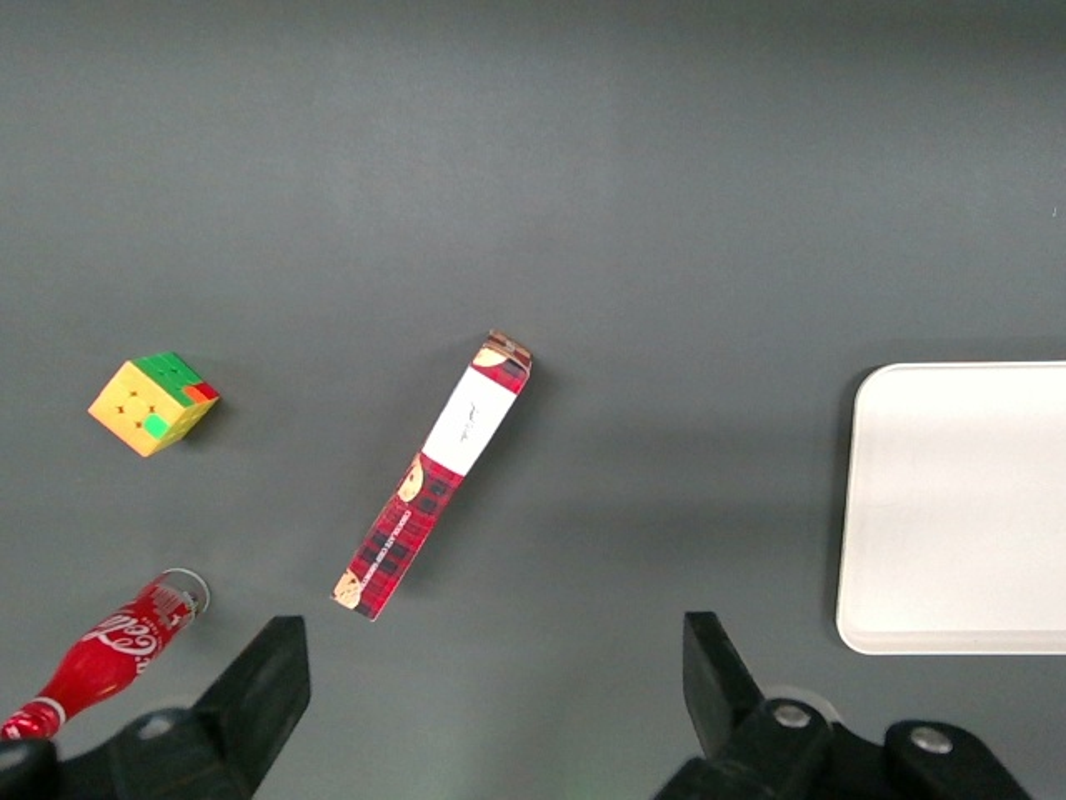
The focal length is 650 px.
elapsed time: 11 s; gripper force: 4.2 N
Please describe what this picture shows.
The picture shows a puzzle cube, a red cola bottle, a long red plaid box and a white tray on a plain surface, with black gripper fingers visible at the bottom edge.
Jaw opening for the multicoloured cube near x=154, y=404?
7.0 centimeters
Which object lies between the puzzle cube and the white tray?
The long red plaid box
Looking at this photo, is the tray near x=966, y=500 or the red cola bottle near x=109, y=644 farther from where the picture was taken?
the tray
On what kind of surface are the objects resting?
A plain grey surface
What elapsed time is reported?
The reported elapsed time is 11 s.
